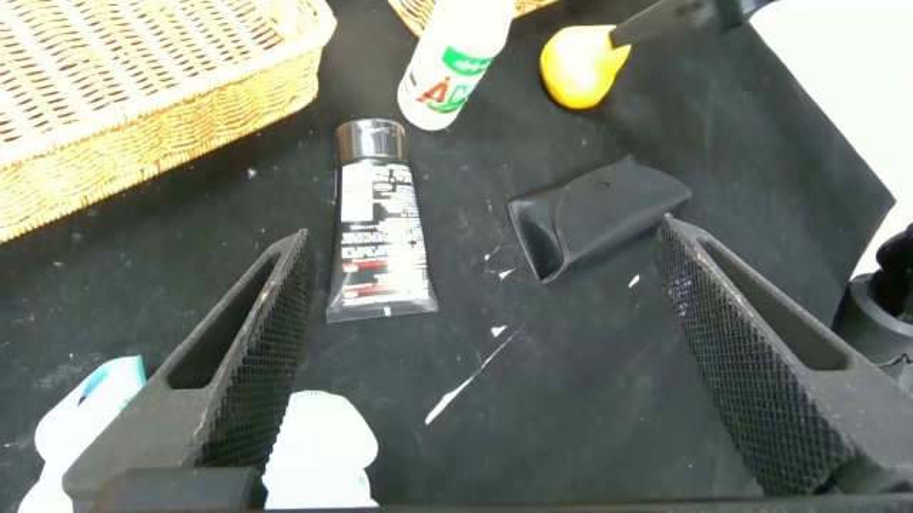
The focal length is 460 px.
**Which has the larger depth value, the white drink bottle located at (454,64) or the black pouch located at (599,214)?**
The black pouch.

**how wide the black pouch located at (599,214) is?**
6.7 centimetres.

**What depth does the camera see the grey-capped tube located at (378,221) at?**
29.7 centimetres.

